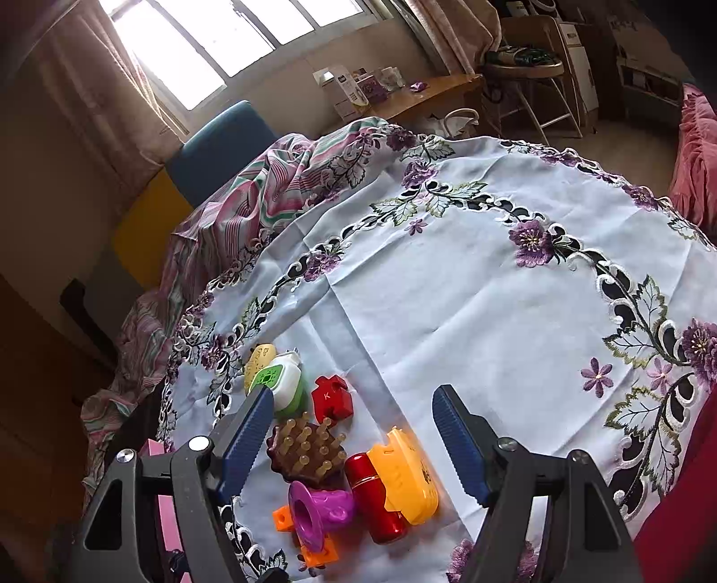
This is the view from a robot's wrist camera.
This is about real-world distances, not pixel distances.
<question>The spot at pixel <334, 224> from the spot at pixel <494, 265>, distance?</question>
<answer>25.9 cm</answer>
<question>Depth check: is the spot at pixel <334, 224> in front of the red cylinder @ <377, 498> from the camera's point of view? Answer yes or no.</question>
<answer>no</answer>
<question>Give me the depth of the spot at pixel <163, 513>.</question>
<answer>22.4 cm</answer>
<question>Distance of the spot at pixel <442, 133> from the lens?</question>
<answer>70.5 cm</answer>
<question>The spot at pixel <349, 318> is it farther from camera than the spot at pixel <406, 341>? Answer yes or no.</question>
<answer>yes</answer>
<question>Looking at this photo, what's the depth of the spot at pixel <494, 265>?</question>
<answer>23.8 cm</answer>
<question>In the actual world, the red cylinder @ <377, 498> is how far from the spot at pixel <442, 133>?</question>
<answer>92.7 cm</answer>
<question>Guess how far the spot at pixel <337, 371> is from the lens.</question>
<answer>26.9 cm</answer>
